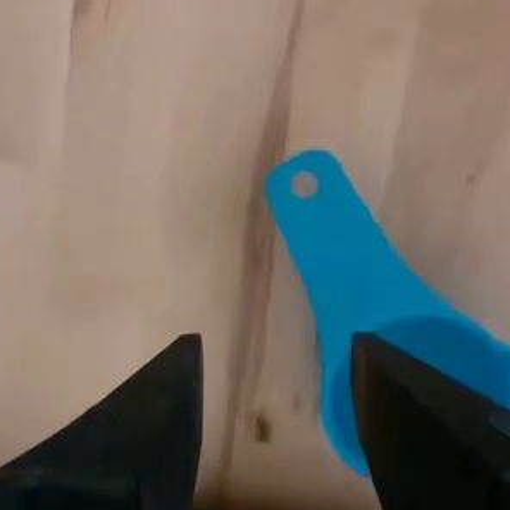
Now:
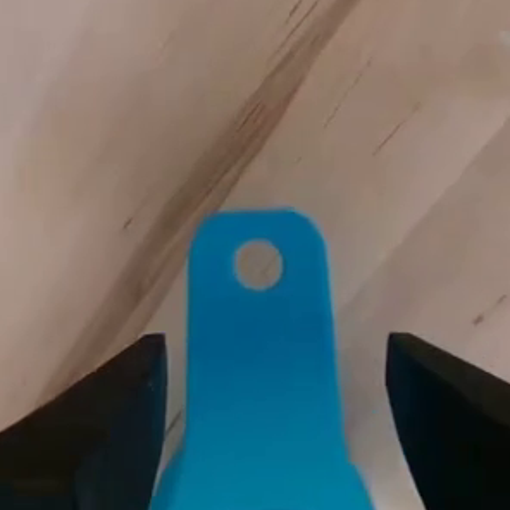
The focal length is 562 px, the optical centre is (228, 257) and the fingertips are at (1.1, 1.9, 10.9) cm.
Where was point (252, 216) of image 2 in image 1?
[292, 161]
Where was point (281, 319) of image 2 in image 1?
[329, 212]
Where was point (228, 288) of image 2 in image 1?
[293, 201]
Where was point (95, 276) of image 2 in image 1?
[229, 260]
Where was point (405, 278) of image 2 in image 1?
[406, 169]
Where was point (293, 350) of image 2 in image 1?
[344, 230]
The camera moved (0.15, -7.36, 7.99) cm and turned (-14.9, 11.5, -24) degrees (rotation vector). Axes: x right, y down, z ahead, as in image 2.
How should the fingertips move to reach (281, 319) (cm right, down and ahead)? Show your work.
Same point in image 1: (329, 212)
Lens distortion: small
With the camera's turn undone = (329, 212) rotated by (14.9, -11.5, 24) degrees = (261, 88)
Disparity in y = 88 - 319 = -231 px
Pixels from centre = 88 - 257 = -169 px
Depth = (focal length × move down - pixels from centre × move ahead) / disparity = (562 × (-7.36) - (-169) × 7.99) / (-231) = (-4136.32 - (-1350.31)) / (-231) = -2786.01 / (-231) = 12.1 cm
Right of the camera = (x - centre x) × depth / focal length = (281 - 228) × 12.1 / 562 = 1.1 cm
Down from the camera = (y - centre y) × depth / focal length = (319 - 257) × 12.1 / 562 = 1.3 cm
Offset = (right, down, depth) - fingertips = (1.1, 1.3, 12.1) - (1.1, 1.9, 10.9) = (0.0, -0.6, 1.2) cm
If I closed now, would that point be between the fingertips? maybe
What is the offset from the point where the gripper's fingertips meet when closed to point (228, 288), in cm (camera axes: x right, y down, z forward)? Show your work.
Same point in image 1: (293, 201)
Lens distortion: small
With the camera's turn undone = (293, 201) rotated by (14.9, -11.5, 24) degrees = (232, 61)
Disparity in y = 61 - 288 = -227 px
Pixels from centre = 61 - 257 = -196 px
Depth = (focal length × move down - pixels from centre × move ahead) / disparity = (562 × (-7.36) - (-196) × 7.99) / (-227) = (-4136.32 - (-1566.04)) / (-227) = -2570.28 / (-227) = 11.3 cm
Right of the camera = (x - centre x) × depth / focal length = (228 - 228) × 11.3 / 562 = 0.0 cm
Down from the camera = (y - centre y) × depth / focal length = (288 - 257) × 11.3 / 562 = 0.6 cm
Offset = (right, down, depth) - fingertips = (0.0, 0.6, 11.3) - (1.1, 1.9, 10.9) = (-1.1, -1.3, 0.4) cm
If I closed now, would that point be between the fingertips? maybe
